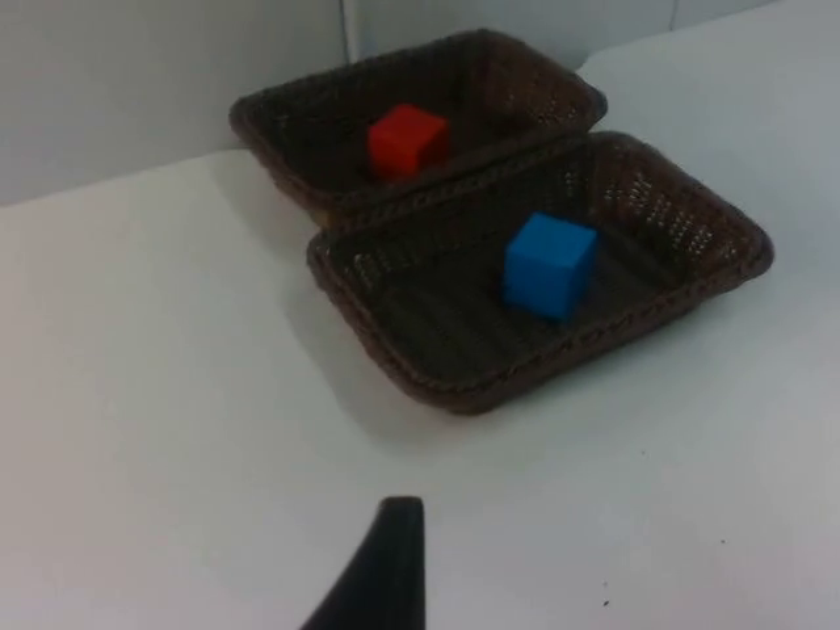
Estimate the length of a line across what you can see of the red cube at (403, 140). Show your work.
Physical size ≈ 6.9 cm
Edge pixels: (369, 147), (449, 132)
Size in pixels = √((449 − 369)² + (147 − 132)²) = 81 px
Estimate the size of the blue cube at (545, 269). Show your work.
Physical size ≈ 6.9 cm
Edge pixels: (533, 311), (561, 220)
Size in pixels = √((561 − 533)² + (311 − 220)²) = 95 px
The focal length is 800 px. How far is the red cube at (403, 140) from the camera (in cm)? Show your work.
Distance from the camera = focal length × physical size / size in pixels = 800 × 6.9 / 81 = 68.1 cm
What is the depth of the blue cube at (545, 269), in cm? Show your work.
Distance from the camera = focal length × physical size / size in pixels = 800 × 6.9 / 95 = 58.1 cm
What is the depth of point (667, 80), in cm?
86.0
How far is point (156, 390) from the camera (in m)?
0.56
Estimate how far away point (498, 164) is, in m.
0.64
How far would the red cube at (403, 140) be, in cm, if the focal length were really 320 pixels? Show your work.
Distance from the camera = focal length × physical size / size in pixels = 320 × 6.9 / 81 = 27.3 cm
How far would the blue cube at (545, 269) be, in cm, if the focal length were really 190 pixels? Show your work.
Distance from the camera = focal length × physical size / size in pixels = 190 × 6.9 / 95 = 13.8 cm
